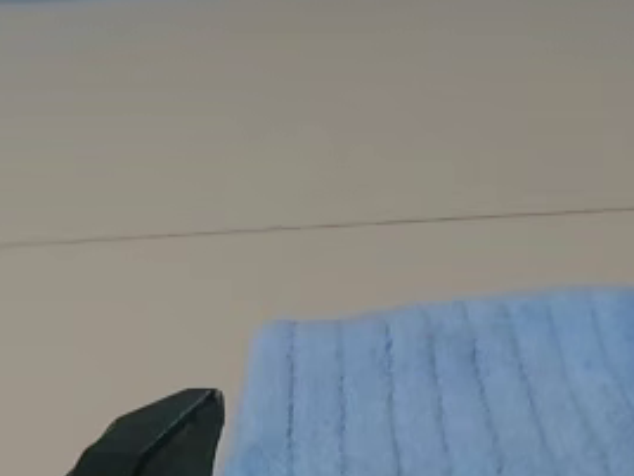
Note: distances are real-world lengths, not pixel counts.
* **measured distance pixel [299, 252] to pixel [126, 349]:** 81 mm
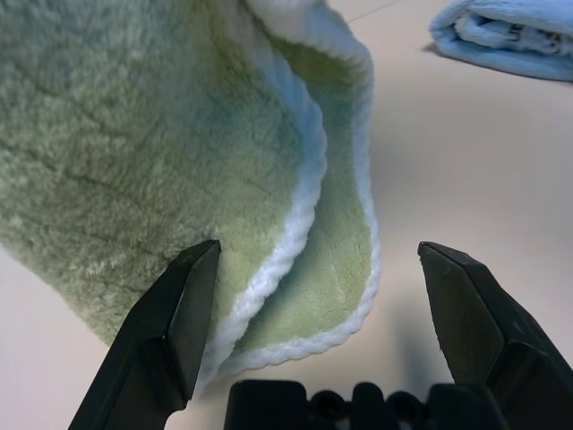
* **measured distance pixel [174, 311] to pixel [225, 350]:** 57 mm
